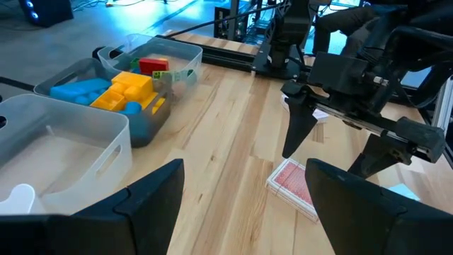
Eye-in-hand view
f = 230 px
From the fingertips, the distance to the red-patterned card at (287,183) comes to twenty-five centimetres.
